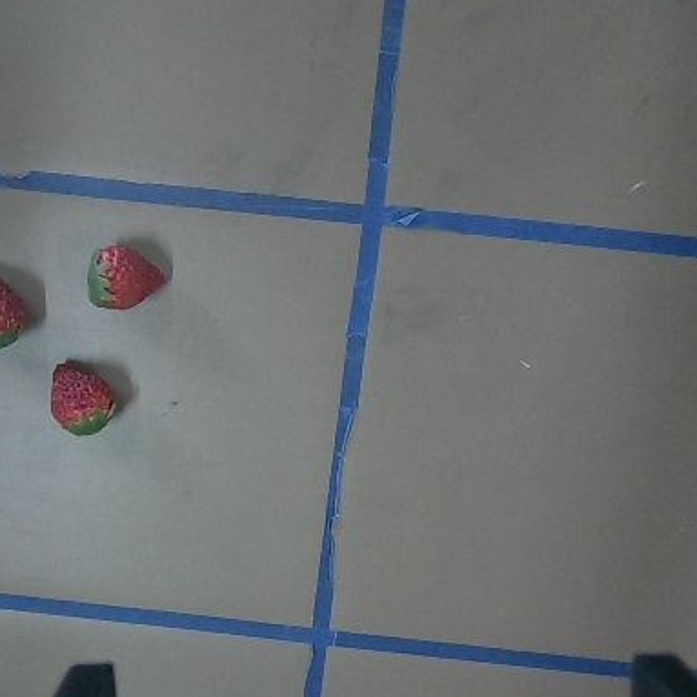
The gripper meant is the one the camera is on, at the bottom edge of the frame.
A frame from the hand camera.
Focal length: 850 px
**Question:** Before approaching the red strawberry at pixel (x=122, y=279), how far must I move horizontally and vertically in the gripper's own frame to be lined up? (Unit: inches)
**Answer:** 4.0 left, then 3.0 up

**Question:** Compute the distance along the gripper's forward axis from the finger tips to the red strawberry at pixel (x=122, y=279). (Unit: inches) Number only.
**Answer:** 9.9

